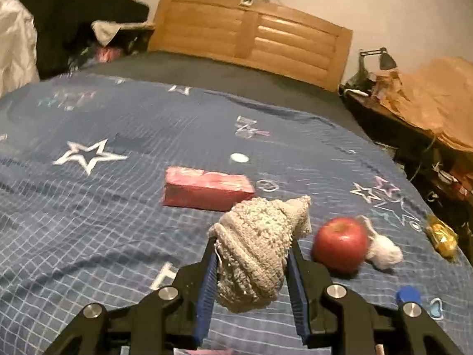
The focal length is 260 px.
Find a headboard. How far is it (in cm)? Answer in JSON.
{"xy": [251, 39], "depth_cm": 166.6}
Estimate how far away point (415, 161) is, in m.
1.33
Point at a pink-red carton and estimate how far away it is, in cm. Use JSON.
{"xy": [207, 189], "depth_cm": 35.8}
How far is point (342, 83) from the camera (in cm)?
182.1
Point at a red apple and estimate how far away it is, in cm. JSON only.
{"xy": [340, 244], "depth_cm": 30.6}
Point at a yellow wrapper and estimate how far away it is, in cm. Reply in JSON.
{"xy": [442, 237], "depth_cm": 39.7}
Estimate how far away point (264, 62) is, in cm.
173.4
